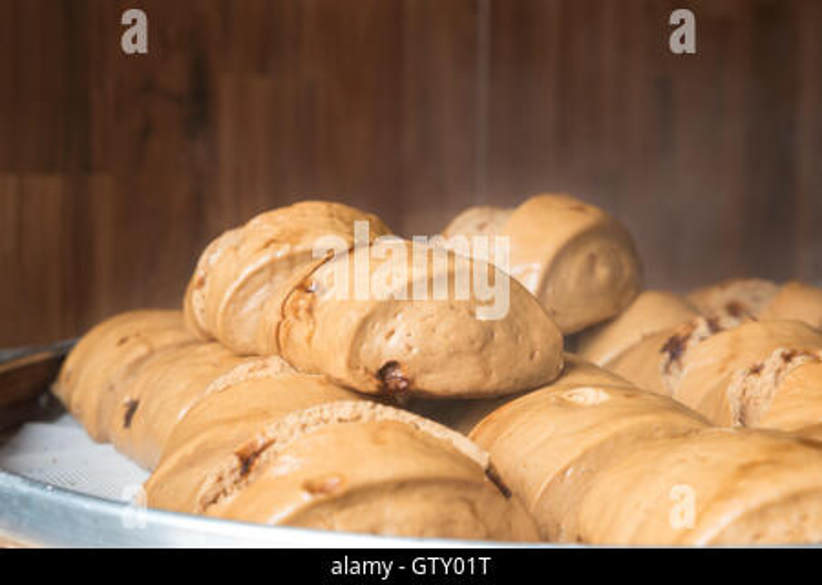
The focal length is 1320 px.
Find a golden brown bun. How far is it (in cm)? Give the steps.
Location: (358, 476)
Endpoints: (161, 465), (519, 505)
Span in pixels = sqrt((519 - 161)^2 + (505 - 465)^2) = 360 px
Actual span ≈ 8.5 cm
Depth = focal length * actual span / span in pixels = 1320 * 8.5 / 360 = 31.2 cm
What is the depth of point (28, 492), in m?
0.320
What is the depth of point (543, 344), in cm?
40.1
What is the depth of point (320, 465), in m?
0.308
